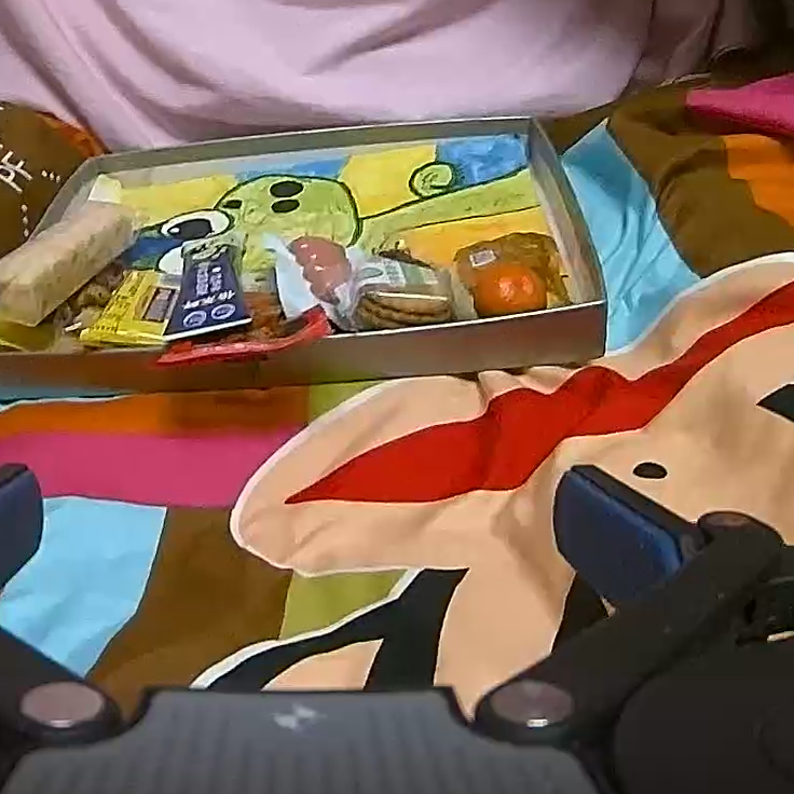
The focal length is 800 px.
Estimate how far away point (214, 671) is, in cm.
25.4
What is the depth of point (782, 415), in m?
0.269
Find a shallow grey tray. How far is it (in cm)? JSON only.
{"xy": [358, 356], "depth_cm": 39.2}
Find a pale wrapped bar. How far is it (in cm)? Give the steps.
Pixel: (62, 259)
Edge pixels: (35, 234), (80, 288)
Apparent size = sqrt((80 - 35)^2 + (288 - 234)^2) = 70 px
Physical size ≈ 4.2 cm
Distance from the camera = focal length * physical size / apparent size = 800 * 4.2 / 70 = 48.0 cm
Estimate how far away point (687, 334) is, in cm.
37.6
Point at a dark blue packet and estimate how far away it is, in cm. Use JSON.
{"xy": [209, 299], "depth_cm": 42.0}
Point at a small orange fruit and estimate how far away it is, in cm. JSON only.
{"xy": [511, 291], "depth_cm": 37.6}
